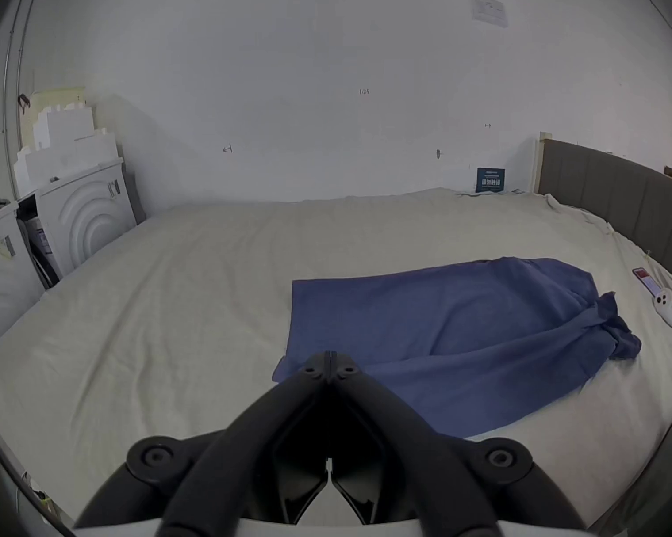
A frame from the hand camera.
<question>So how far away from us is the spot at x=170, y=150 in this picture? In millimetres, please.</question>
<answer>I'd estimate 980 mm.</answer>
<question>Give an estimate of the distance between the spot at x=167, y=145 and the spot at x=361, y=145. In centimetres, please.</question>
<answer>Around 96.7 cm, point to point.</answer>
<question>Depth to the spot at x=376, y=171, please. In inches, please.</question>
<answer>Estimated at 41.7 in.</answer>
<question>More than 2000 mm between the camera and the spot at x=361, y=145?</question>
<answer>No</answer>
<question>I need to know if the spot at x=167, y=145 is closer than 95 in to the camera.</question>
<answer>Yes</answer>
